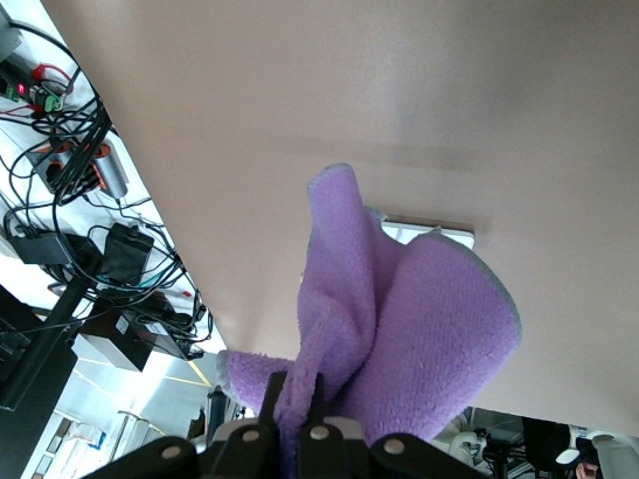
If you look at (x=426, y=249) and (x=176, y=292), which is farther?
(x=176, y=292)

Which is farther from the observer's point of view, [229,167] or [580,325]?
[580,325]

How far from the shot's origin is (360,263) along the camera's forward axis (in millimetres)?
187

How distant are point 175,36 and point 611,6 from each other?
0.39 metres

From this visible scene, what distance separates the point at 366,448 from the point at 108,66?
53.4 centimetres

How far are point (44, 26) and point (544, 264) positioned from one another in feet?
2.20

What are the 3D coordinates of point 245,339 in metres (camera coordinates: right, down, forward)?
(-0.158, 0.215, 0.982)

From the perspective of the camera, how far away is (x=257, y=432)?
11.8cm

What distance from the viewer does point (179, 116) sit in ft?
1.78

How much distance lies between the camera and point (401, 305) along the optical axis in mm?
179

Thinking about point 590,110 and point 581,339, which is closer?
point 590,110

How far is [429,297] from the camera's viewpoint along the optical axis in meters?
0.18

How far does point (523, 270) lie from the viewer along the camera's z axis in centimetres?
57.5

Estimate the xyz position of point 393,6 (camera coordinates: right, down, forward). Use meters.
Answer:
(0.063, -0.198, 0.377)

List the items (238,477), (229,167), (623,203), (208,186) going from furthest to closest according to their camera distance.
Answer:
(208,186), (229,167), (623,203), (238,477)

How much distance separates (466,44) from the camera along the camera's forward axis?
0.38 meters

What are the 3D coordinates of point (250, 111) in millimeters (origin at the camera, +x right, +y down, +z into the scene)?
(-77, -143, 504)

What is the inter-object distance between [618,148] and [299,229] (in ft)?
1.28

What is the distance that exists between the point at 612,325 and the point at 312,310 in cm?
59.4

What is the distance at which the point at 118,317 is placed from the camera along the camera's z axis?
1.09 meters

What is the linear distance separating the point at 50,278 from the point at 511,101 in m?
1.10

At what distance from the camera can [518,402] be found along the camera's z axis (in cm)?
86.0

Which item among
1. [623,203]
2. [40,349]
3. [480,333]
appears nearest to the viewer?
[480,333]
